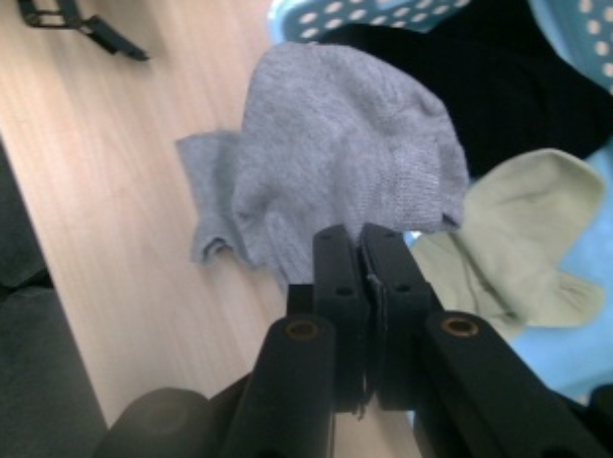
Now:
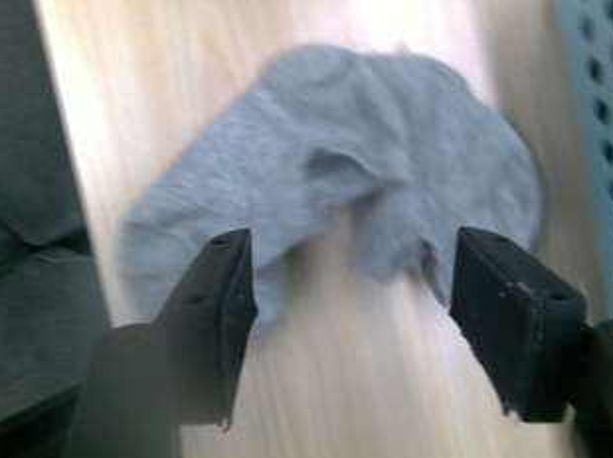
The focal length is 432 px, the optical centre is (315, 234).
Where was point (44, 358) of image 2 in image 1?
[29, 362]
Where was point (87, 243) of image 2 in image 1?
[53, 279]
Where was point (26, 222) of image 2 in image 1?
[3, 268]
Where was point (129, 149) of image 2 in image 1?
[65, 204]
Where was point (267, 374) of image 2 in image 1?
[170, 329]
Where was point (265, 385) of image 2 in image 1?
[170, 336]
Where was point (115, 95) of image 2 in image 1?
[52, 173]
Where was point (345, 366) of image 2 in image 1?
[216, 315]
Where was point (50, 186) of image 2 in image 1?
[18, 239]
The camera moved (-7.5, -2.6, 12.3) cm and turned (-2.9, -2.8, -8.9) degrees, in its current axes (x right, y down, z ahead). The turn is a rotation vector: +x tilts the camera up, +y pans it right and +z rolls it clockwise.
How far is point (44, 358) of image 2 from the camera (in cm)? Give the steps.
In image 1: (29, 362)
Lens distortion: small
Without the rotation = (29, 362) rotated by (2.9, 2.8, 8.9) degrees = (47, 293)
Parallax in y = 293 - 358 = -65 px
Pixels from centre = 293 - 234 = 59 px
Depth = (focal length * move down - pixels from centre * move ahead) / parallax = (432 * (-2.6) - 59 * 12.3) / (-65) = (-1123.2 - 725.7) / (-65) = -1848.9 / (-65) = 28.4 cm
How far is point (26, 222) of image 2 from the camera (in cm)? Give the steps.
In image 1: (3, 268)
Lens distortion: small
Without the rotation = (3, 268) rotated by (2.9, 2.8, 8.9) degrees = (34, 200)
Parallax in y = 200 - 222 = -22 px
Pixels from centre = 200 - 234 = -34 px
Depth = (focal length * move down - pixels from centre * move ahead) / parallax = (432 * (-2.6) - (-34) * 12.3) / (-22) = (-1123.2 - (-418.2)) / (-22) = -705 / (-22) = 32.0 cm
